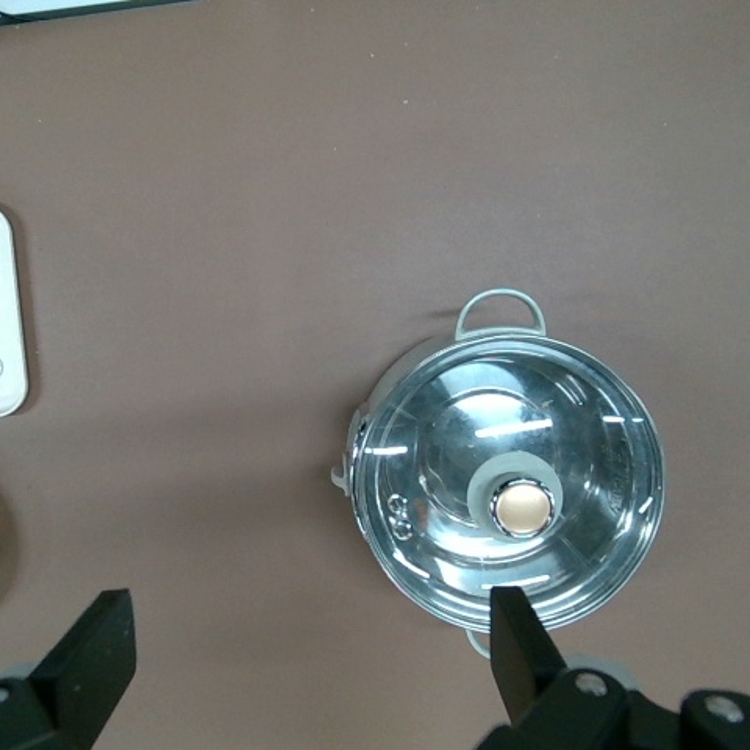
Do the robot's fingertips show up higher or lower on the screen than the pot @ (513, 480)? In the image, the robot's fingertips appear lower than the pot @ (513, 480).
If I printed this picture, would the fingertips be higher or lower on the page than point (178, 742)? The fingertips are higher in the picture.
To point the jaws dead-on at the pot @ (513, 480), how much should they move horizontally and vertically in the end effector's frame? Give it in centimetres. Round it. Move 13 centimetres to the right and 4 centimetres down.
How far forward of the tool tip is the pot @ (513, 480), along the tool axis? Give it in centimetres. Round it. Something like 26 centimetres.
